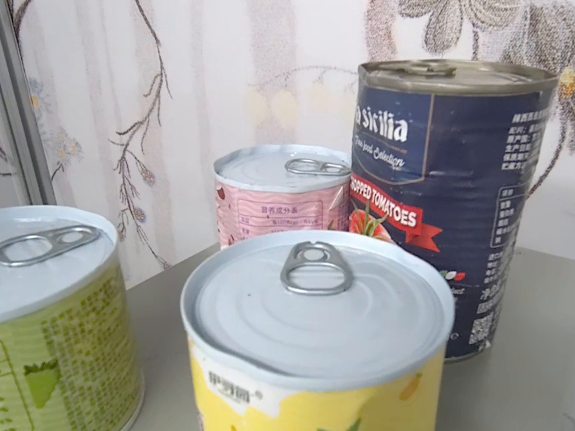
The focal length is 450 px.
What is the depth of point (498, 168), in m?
0.16
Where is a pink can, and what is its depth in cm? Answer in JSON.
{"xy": [280, 186], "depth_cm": 21.0}
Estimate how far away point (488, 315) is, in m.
0.19
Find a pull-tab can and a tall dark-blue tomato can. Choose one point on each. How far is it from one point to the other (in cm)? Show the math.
Pull-tab can: at (315, 316), depth: about 12.2 cm
Tall dark-blue tomato can: at (449, 120), depth: about 15.1 cm
Difference in the image plane: about 7.4 cm
Depth difference = 15.1 - 12.2 = 2.9 cm
Distance = sqrt(difference in the image plane^2 + depth difference^2) = sqrt(7.4^2 + 2.9^2) = 7.9 cm
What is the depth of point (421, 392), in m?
0.11
